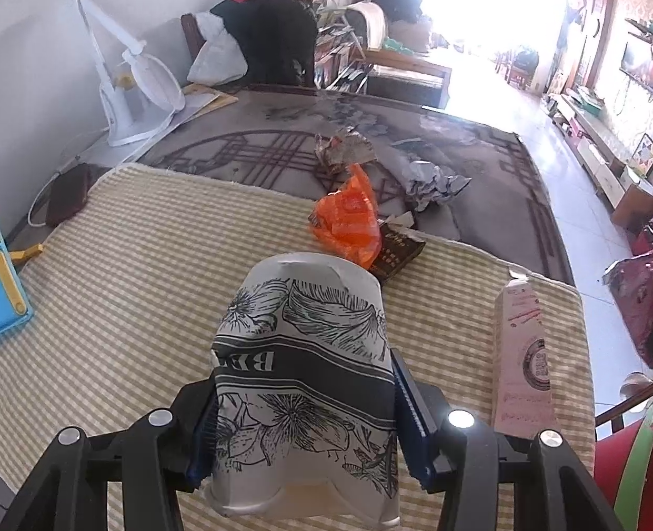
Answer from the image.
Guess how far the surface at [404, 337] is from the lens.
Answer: About 28.9 cm.
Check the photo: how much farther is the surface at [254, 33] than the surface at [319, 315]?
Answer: About 61.0 cm.
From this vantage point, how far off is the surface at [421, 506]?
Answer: About 19.2 cm.
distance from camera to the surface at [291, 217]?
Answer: About 38.7 cm.
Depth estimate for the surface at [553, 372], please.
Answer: About 26.1 cm.
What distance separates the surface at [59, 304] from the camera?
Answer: About 28.7 cm.
